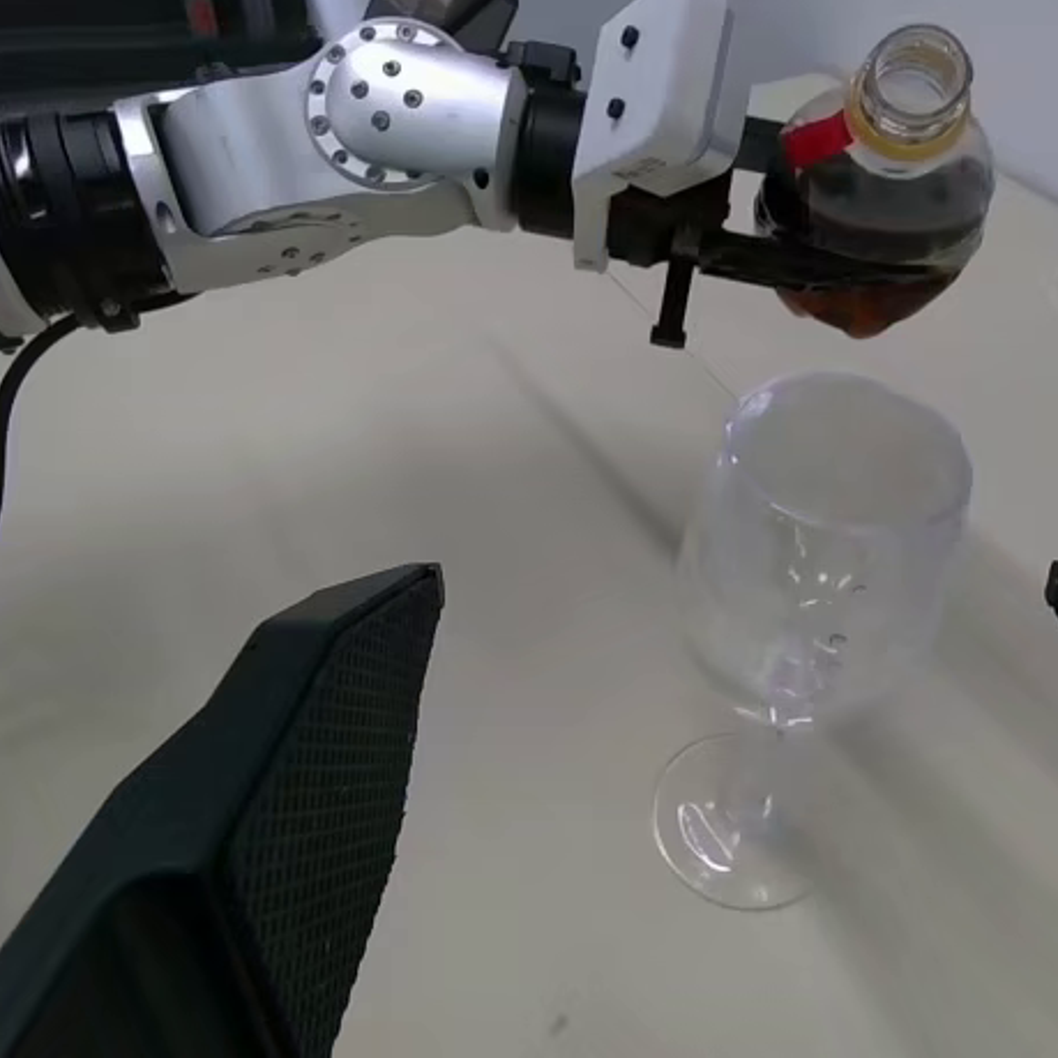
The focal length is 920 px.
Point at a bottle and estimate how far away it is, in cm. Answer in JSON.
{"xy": [879, 176], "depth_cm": 25.4}
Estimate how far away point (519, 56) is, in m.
0.283
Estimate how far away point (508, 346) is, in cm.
52.6
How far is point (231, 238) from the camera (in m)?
0.276
